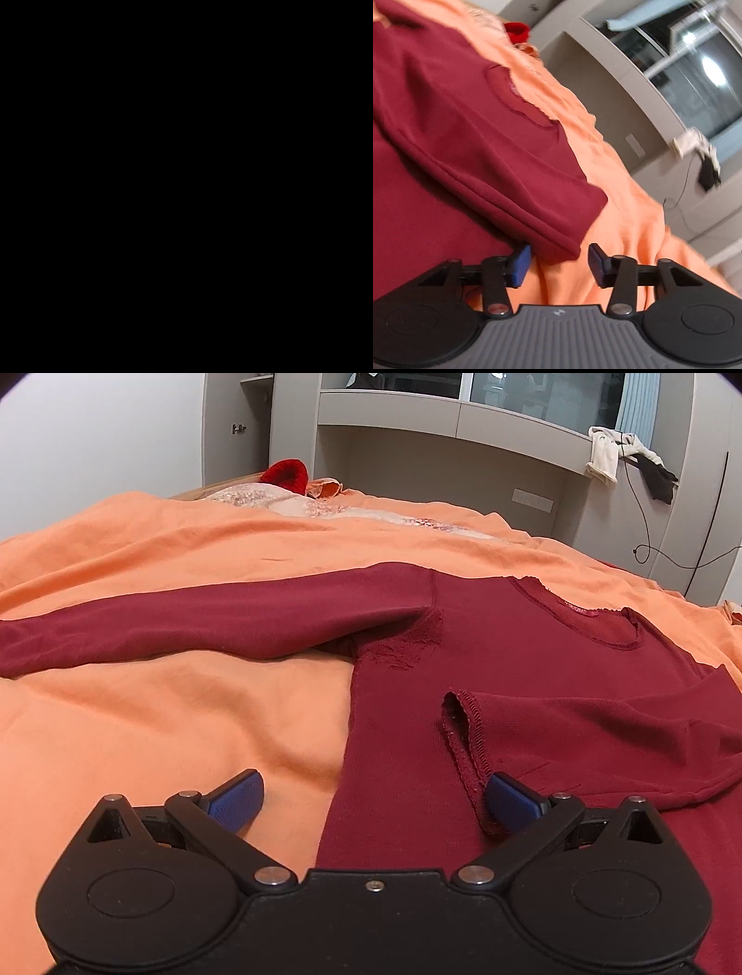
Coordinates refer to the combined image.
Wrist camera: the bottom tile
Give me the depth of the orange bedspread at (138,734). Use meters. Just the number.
0.148
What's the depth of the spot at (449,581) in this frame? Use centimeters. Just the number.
35.4
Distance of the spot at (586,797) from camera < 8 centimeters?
No
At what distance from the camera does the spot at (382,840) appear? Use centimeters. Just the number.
12.4
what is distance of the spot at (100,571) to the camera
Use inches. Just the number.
11.6
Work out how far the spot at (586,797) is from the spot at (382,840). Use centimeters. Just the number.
11.2
